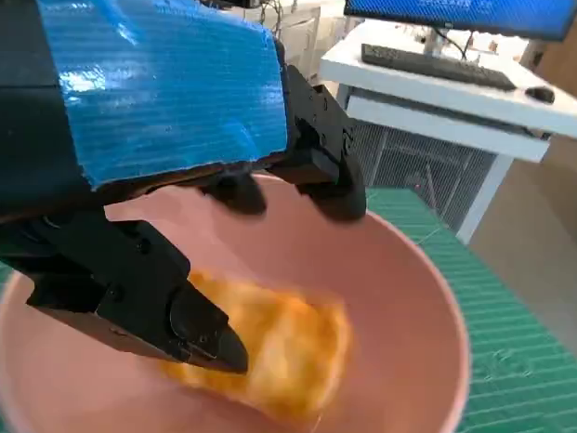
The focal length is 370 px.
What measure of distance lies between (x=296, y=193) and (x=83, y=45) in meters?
0.194

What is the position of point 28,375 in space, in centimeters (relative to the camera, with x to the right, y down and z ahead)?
(-9.3, 5.7, 12.9)

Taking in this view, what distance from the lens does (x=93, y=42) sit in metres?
0.056

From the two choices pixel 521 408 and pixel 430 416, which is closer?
pixel 430 416

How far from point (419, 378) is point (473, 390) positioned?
10.1 cm

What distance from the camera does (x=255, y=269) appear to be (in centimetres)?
25.8

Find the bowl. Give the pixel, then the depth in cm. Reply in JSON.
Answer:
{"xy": [412, 271], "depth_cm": 21.1}

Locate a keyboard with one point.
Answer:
[439,65]

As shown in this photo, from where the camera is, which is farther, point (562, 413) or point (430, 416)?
point (562, 413)

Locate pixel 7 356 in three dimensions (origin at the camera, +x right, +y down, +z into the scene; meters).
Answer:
(-0.097, 0.048, 0.124)

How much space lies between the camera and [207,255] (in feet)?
0.818

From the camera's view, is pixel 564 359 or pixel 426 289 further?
pixel 564 359

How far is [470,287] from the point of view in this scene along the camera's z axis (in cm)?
34.0

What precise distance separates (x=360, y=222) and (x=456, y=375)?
0.342ft

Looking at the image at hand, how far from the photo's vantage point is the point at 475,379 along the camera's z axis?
252 mm

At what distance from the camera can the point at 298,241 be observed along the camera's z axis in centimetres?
25.4

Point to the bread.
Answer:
(281, 349)

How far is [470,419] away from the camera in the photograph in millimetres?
226

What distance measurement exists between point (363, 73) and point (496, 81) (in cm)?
39.0

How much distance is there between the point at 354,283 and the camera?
0.236 m
